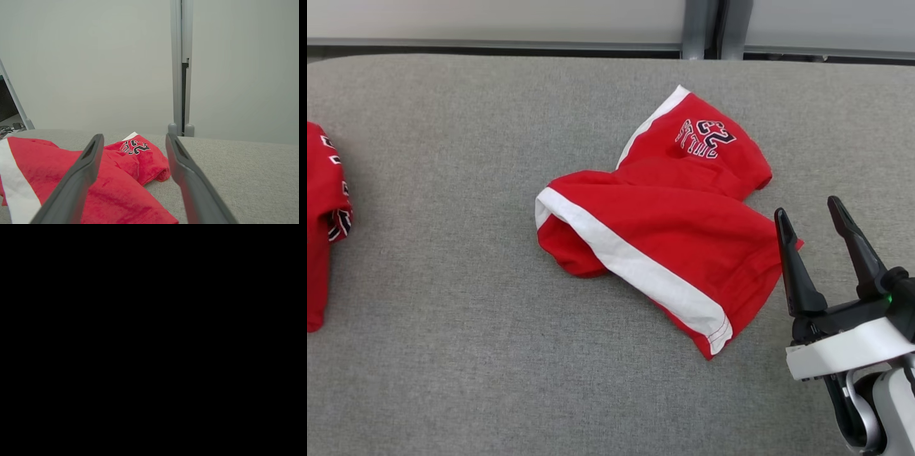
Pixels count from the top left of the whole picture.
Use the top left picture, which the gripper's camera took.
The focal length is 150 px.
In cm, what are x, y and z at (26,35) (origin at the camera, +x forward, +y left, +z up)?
(67.3, 59.4, 37.5)

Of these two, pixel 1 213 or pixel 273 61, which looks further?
pixel 273 61

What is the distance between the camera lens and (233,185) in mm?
221

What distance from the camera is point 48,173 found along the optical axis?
16.5 centimetres

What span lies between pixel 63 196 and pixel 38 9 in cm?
85.6

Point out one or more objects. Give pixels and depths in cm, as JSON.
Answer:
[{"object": "shorts", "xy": [57, 161], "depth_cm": 17.5}]

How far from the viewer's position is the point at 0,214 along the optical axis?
187 mm

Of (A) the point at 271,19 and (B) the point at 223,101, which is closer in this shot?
(A) the point at 271,19

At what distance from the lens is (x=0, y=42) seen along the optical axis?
72.8 cm

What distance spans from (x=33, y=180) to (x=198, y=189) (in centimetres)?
18.5

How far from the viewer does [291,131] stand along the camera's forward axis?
1.908 feet

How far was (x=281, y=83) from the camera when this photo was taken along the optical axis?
1.728ft

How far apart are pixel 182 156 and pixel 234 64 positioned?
0.553 m

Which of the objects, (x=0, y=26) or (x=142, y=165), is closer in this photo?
(x=142, y=165)

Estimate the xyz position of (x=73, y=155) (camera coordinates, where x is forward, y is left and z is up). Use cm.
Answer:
(19.0, 9.9, -5.7)

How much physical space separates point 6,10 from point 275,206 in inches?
44.13

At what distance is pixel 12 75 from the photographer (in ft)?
2.651

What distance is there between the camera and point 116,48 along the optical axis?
60.8 centimetres
